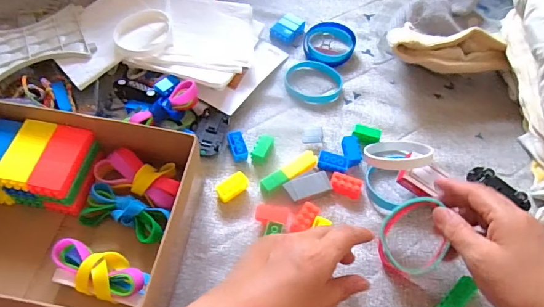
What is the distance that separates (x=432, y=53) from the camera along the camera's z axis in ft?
1.600

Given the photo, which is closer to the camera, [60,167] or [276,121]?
[60,167]

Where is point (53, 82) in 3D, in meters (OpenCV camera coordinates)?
(-0.259, -0.084, 0.480)

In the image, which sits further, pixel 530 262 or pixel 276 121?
pixel 276 121

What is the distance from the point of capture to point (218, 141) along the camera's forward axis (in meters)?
0.449

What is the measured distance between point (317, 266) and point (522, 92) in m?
0.313

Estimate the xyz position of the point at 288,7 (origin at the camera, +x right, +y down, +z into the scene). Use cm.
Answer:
(2.5, -21.8, 60.7)

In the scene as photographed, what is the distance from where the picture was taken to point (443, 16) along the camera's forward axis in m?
0.538

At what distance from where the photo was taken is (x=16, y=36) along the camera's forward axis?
50.3 cm

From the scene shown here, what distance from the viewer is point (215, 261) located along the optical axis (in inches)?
15.46

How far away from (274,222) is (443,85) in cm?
30.4

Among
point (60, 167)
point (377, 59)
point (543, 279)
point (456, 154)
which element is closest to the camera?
point (543, 279)

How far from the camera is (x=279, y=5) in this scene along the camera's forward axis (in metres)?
0.609

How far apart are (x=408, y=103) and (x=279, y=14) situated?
0.231m

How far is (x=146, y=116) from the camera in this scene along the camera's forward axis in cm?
44.6

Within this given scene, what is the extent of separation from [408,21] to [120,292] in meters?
0.458

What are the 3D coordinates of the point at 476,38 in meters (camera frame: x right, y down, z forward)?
(0.252, -0.141, 0.501)

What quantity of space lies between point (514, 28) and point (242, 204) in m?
0.386

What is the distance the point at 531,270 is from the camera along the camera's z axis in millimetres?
288

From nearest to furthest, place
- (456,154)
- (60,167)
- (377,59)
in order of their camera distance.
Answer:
(60,167)
(456,154)
(377,59)

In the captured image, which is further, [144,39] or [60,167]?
[144,39]

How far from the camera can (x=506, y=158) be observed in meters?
0.478

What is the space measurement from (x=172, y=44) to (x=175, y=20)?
0.036 metres
